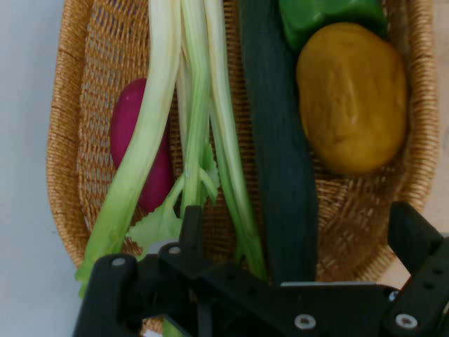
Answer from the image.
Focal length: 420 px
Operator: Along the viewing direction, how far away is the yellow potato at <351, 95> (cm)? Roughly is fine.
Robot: 24 cm.
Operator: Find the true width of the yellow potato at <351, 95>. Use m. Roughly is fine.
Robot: 0.06 m.
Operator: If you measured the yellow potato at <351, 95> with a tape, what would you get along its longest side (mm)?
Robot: 92 mm.
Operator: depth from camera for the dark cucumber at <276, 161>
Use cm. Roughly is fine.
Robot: 26 cm.
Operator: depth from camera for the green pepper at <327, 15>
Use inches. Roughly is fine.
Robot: 11 in.
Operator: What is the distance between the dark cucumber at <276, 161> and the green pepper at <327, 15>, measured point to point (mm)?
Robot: 97 mm.
